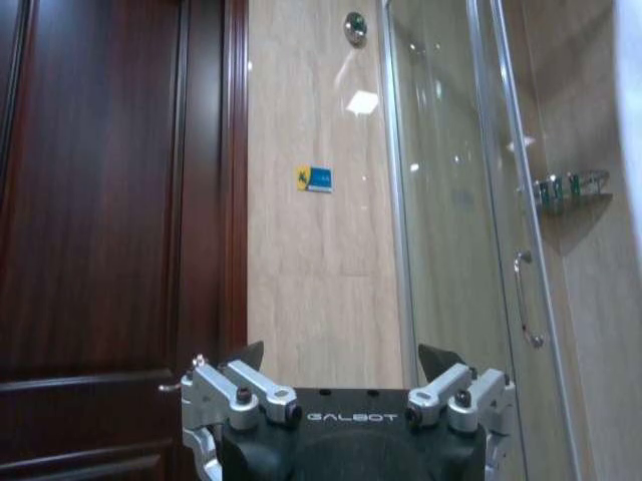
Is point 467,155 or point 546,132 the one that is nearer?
point 467,155

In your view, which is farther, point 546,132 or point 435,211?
point 546,132

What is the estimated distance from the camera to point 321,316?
0.982 metres

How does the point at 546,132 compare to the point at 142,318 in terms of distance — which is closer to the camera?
the point at 142,318

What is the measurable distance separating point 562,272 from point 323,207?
1089 millimetres

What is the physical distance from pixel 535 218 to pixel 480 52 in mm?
351

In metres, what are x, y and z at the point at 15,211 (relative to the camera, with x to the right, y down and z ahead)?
(-0.810, -0.056, 0.847)

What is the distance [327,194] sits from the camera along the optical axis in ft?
3.489

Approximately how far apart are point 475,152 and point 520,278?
11.15 inches

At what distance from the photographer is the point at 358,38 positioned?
121.0 centimetres

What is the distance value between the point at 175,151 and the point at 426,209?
805 millimetres

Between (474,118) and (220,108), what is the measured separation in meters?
0.768

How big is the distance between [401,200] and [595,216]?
0.841 m

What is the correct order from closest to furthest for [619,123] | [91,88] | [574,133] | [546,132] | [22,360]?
[22,360], [91,88], [619,123], [574,133], [546,132]

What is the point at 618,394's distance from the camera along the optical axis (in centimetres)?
119.1

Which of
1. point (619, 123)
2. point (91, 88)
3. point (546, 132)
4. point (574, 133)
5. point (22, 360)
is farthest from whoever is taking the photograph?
point (546, 132)

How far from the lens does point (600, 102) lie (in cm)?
130.2

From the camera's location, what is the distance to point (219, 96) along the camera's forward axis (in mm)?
1065

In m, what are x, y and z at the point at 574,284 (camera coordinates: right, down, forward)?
(1.041, 0.136, 1.357)

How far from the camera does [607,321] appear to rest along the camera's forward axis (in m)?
1.238

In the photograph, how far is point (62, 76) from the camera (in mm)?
936

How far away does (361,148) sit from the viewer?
1138 mm

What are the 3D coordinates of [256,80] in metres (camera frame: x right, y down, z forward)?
(-0.225, -0.390, 1.055)
